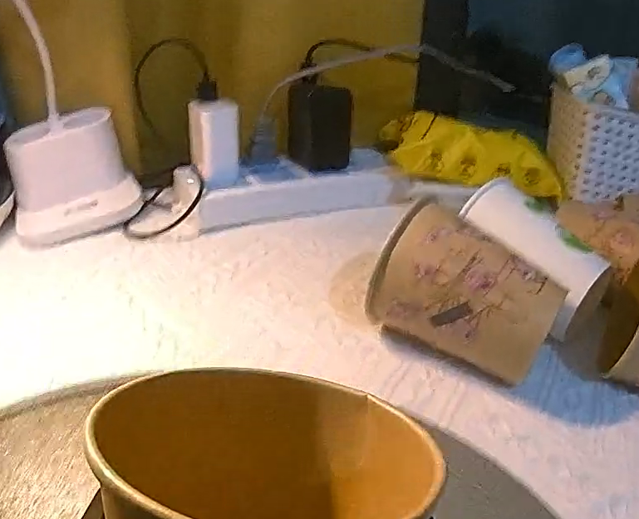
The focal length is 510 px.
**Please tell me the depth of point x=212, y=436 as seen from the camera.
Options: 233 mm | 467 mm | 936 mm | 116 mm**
116 mm

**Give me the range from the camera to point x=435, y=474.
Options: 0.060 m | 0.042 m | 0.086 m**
0.086 m

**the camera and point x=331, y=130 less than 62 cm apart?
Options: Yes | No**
Yes

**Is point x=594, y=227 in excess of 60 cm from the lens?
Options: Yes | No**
No

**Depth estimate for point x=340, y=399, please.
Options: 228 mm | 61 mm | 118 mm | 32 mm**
118 mm

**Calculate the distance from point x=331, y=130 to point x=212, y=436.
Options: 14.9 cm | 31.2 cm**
31.2 cm

